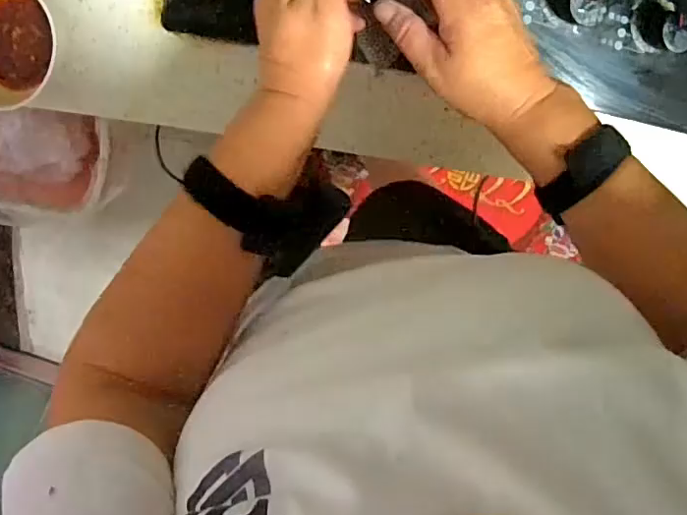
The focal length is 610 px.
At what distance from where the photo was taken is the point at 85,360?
32.2 cm

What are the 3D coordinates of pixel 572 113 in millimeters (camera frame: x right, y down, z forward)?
(145, -90, 356)

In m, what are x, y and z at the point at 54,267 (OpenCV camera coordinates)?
(-0.725, 0.039, 1.398)

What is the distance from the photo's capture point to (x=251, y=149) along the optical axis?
0.35 m

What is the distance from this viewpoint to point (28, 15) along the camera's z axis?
0.43m

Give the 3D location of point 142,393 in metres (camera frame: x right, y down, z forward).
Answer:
(-0.109, 0.075, 0.311)

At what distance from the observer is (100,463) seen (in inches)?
10.29

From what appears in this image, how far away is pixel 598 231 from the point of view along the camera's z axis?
1.179ft

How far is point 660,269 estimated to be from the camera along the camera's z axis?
339 mm

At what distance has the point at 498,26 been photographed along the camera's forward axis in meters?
0.34

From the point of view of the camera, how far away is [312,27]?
12.99 inches

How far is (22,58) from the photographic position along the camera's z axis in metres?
0.44
